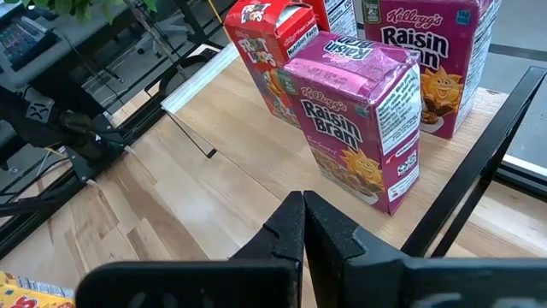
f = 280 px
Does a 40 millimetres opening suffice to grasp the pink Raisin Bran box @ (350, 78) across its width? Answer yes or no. no
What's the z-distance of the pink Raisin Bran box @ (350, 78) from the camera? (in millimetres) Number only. 140
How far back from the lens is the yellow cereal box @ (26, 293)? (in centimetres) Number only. 38
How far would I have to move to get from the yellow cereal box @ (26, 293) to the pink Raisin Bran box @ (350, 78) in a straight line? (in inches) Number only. 20
